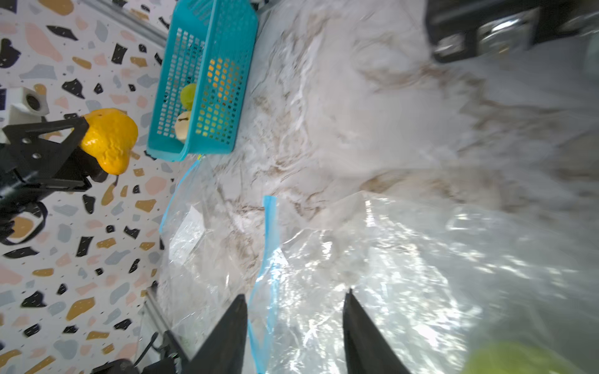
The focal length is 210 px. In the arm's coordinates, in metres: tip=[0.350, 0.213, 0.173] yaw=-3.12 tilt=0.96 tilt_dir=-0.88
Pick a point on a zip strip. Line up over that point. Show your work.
Zip strip: pixel (270, 246)
Spot straight below the gripper: (400, 271)
Error right in the picture ≈ -0.190 m
Error up in the picture ≈ 0.018 m
Picture right, in the arm's axes = (cos(yaw), sin(yaw)) = (cos(-3.12), sin(-3.12)) = (-1.000, -0.022)
Picture up, in the arm's axes = (-sin(yaw), cos(yaw)) = (0.022, -1.000)
Move = error right * picture right + error up * picture up = -0.190 * (-1.000, -0.022) + 0.018 * (0.022, -1.000) = (0.190, -0.014) m
New position = tip + move = (0.350, 0.213) + (0.190, -0.014) = (0.540, 0.199) m
Length of the move = sqrt(0.190^2 + (-0.014)^2) = 0.191 m
Lined up already (within 0.02 m)? 0.191 >= 0.02, so no
